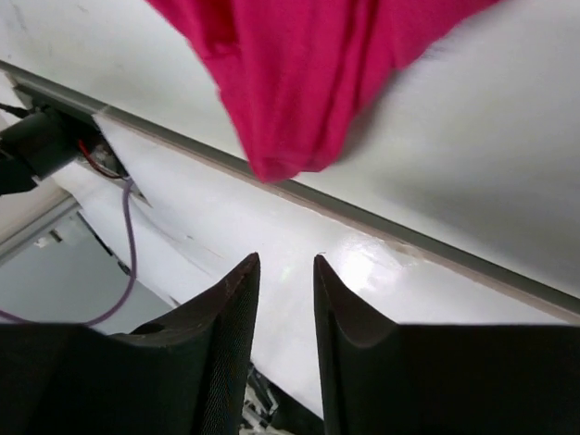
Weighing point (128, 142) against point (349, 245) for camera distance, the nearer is point (349, 245).
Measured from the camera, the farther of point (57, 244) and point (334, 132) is point (57, 244).
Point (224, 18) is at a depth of 16cm.
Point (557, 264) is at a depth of 15cm.
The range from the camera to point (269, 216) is 26cm.
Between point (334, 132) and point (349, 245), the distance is 9cm.
